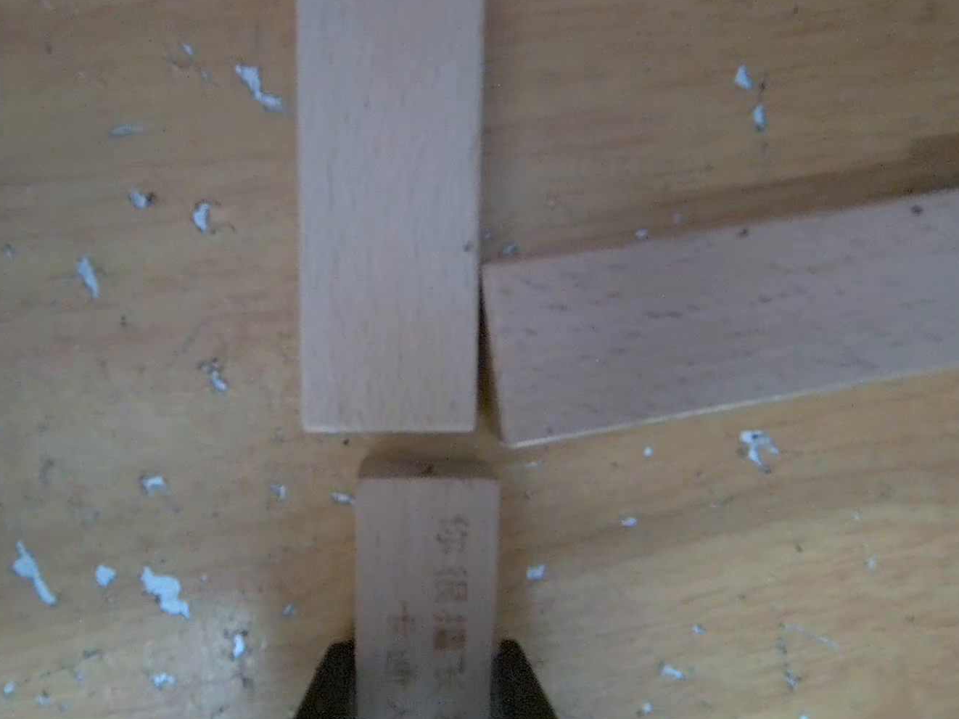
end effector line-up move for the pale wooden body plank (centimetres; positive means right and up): (5.3, 6.0)
